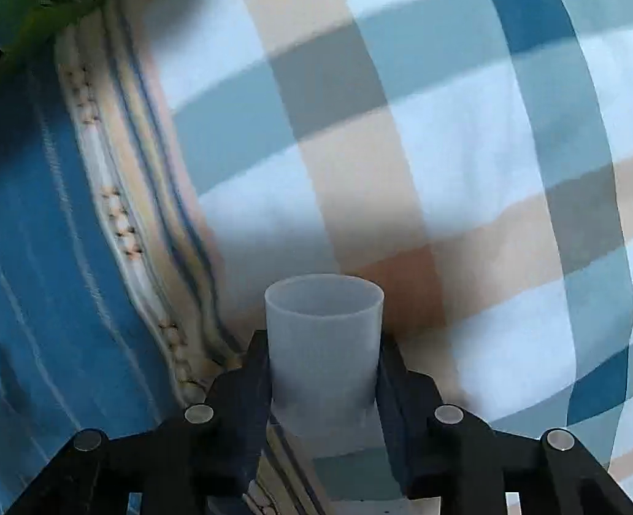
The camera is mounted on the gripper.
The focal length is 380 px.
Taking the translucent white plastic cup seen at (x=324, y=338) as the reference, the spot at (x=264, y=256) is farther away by 2.8 cm.
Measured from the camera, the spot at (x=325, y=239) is 11.8 cm away.
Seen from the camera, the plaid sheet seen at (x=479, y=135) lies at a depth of 10.4 cm.
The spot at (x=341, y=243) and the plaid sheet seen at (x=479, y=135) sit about 5.5 cm from each other.
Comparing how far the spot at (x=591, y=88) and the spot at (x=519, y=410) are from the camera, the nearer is the spot at (x=591, y=88).
